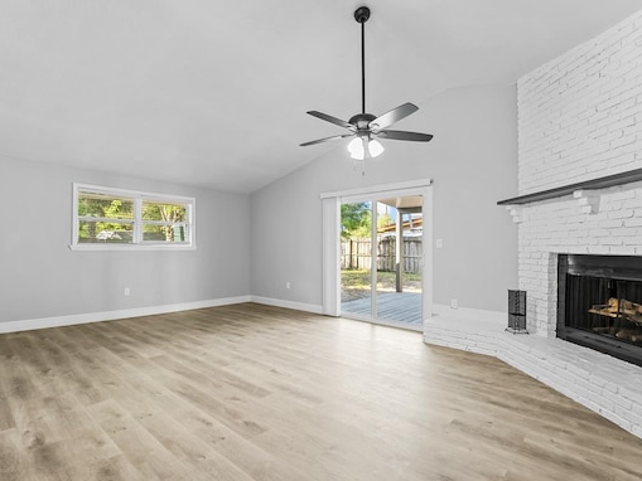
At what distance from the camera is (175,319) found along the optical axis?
19.2ft

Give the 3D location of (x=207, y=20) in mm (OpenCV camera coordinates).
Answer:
(-955, -1852, 3135)

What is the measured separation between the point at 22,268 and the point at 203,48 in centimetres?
396

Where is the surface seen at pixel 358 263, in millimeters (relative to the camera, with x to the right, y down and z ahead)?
(626, 389, 6054)

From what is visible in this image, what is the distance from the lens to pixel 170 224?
6628mm

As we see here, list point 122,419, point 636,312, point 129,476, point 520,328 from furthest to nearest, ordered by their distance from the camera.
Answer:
1. point 520,328
2. point 636,312
3. point 122,419
4. point 129,476

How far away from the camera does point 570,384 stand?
2822mm

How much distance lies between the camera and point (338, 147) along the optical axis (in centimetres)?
608

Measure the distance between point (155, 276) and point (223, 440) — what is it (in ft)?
15.4

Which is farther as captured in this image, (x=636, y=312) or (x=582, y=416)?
(x=636, y=312)

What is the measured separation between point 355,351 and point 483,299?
1.72 m

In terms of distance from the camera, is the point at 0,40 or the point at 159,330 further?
the point at 159,330

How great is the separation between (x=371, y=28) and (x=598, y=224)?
8.71 ft

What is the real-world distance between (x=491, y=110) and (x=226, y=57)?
3.05m

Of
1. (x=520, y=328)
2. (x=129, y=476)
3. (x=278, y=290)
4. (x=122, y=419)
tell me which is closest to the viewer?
(x=129, y=476)

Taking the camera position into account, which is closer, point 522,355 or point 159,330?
point 522,355

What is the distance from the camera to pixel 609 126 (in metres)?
3.03

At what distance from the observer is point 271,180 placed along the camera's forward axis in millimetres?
7170

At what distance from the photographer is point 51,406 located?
2.71m

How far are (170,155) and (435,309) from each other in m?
4.40

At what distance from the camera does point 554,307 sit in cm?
363

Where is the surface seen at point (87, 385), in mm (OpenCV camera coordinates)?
(-1958, 1225, 3091)

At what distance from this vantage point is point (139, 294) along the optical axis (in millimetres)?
6107
